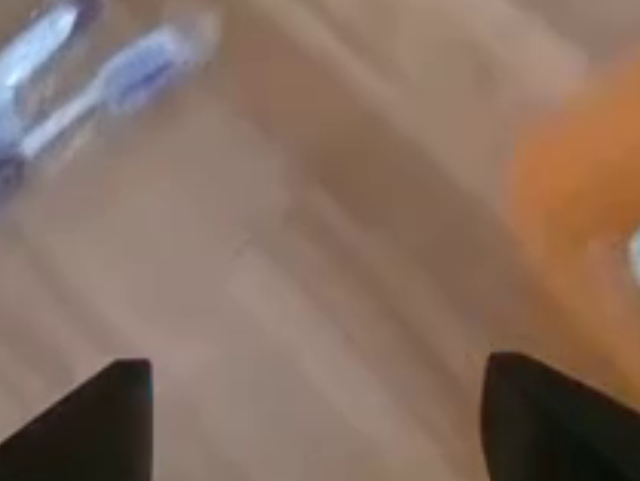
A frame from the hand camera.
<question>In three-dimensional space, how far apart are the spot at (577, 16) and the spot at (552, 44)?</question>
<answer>1.3 cm</answer>
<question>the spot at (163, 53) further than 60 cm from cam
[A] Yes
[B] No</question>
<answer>B</answer>
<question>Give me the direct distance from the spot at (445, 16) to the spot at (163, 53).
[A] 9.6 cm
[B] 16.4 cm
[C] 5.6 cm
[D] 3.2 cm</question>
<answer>A</answer>
